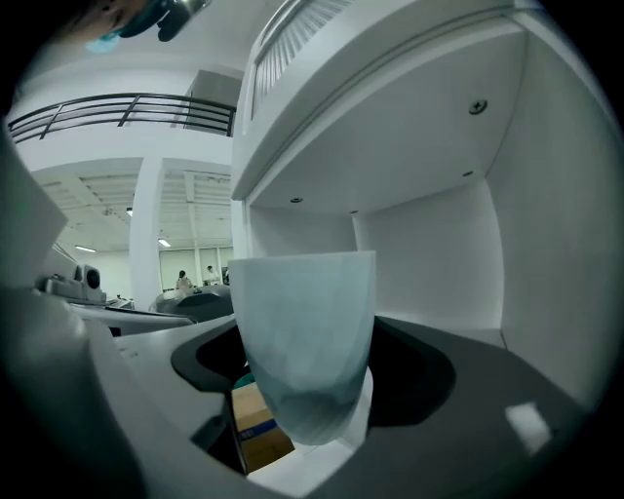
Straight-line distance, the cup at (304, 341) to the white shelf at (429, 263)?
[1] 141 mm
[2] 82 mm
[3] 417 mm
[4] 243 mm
[4] 243 mm
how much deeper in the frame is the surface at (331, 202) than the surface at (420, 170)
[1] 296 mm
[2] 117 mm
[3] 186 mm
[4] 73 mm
[4] 73 mm
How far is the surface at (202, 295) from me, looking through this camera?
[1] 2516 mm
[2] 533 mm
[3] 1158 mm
[2] 533 mm
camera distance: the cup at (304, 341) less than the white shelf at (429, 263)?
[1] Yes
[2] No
[1] Yes
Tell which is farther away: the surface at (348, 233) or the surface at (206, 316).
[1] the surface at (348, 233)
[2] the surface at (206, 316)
[2] the surface at (206, 316)
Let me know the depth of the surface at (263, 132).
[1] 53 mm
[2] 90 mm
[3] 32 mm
[2] 90 mm
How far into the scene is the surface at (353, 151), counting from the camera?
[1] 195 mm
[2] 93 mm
[2] 93 mm
